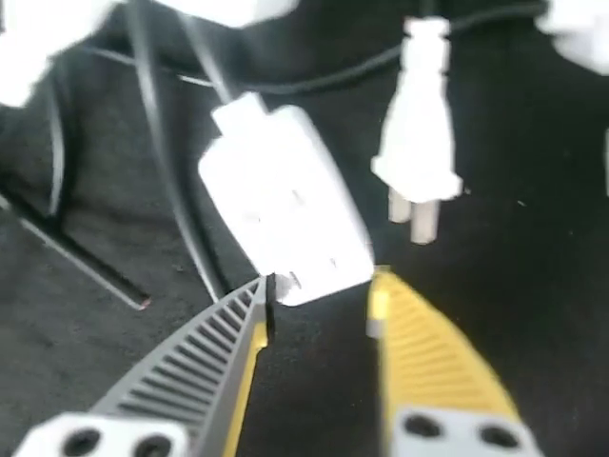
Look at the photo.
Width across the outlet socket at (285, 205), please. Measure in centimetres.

3 centimetres

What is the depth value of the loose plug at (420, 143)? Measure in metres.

0.10 metres

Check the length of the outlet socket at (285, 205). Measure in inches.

2 inches

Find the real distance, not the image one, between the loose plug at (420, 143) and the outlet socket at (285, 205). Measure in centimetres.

4 centimetres

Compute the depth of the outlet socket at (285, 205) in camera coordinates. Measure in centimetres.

12 centimetres

